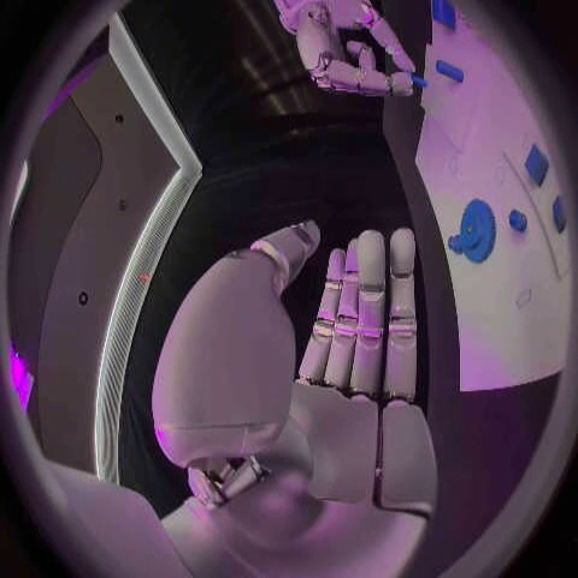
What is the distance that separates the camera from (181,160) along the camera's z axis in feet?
3.744
